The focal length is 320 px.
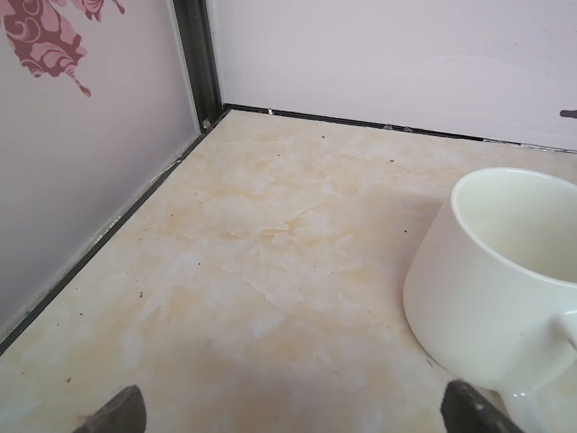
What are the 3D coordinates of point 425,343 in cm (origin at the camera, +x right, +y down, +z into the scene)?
(8.4, 7.3, 18.9)

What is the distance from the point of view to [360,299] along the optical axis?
0.223 metres

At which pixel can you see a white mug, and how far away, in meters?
(519,290), 0.134 meters

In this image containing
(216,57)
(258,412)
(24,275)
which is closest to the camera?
(258,412)

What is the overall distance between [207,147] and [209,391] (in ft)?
0.872

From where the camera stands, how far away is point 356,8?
0.375 meters

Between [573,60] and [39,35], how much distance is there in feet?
1.712

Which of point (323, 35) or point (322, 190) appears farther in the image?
point (323, 35)

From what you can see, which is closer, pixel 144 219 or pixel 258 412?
pixel 258 412

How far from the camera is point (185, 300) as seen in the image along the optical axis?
8.90 inches

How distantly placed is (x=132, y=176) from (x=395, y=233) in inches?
11.72

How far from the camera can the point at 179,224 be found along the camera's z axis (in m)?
0.283

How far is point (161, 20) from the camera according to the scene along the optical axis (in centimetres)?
38.5

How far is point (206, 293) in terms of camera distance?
9.06 inches

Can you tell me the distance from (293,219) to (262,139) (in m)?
0.143

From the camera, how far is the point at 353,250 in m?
0.256

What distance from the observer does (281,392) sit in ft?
0.590

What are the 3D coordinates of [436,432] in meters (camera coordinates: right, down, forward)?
(0.079, 0.108, 0.164)
